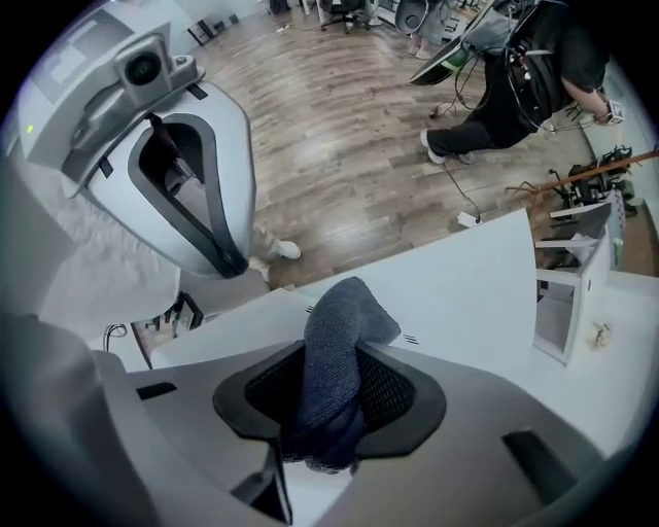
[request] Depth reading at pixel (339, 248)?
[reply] 1043 mm.
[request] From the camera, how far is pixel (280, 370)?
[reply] 72 mm.
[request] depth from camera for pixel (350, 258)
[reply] 1037 mm.
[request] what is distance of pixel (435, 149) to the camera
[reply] 753 mm.
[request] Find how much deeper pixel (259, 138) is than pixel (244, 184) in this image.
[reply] 1006 mm.
